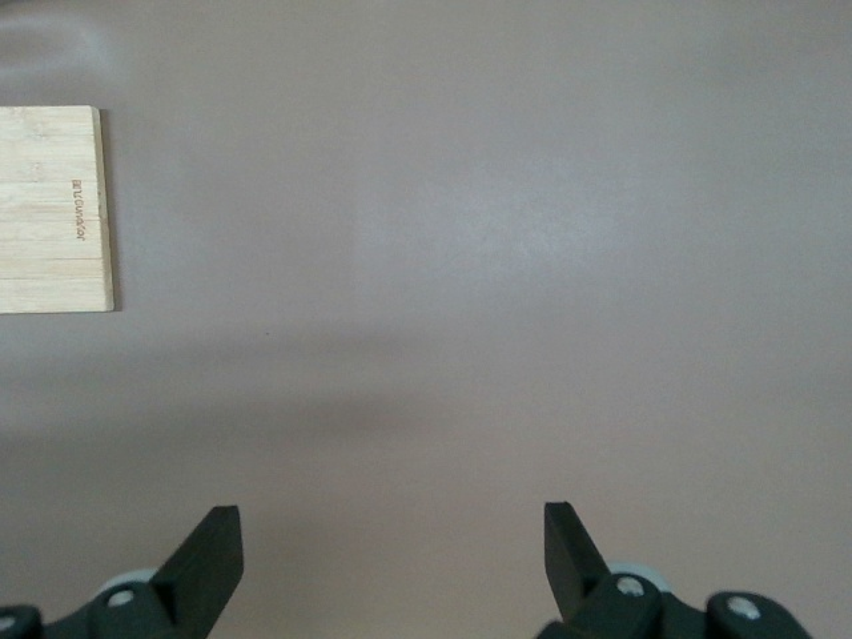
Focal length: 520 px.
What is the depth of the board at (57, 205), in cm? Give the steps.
Actual span ≈ 23.8 cm
Edge pixels: (57, 107), (57, 312)
Span in pixels = 312 - 107 = 205 px
Depth = focal length · actual span / span in pixels = 520 · 23.8 / 205 = 60.4 cm
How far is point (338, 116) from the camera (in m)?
0.598
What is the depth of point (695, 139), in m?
0.597
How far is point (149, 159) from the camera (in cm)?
60.5
